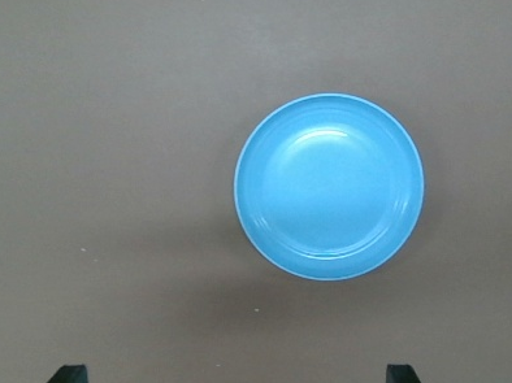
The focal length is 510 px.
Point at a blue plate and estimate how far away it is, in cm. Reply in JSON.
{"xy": [328, 177], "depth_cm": 54.1}
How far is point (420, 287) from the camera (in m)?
0.564
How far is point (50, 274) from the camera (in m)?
0.566
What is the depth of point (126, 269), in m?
0.564
